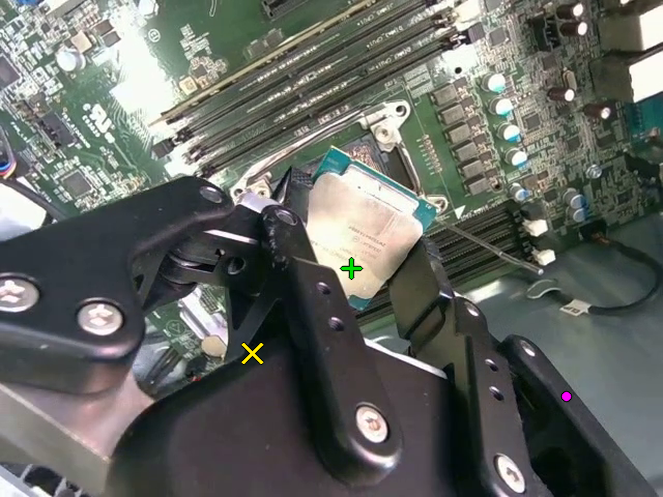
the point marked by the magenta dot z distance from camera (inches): 4.0
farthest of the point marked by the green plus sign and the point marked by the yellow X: point marked by the green plus sign
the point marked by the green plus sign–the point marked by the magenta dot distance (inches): 3.0
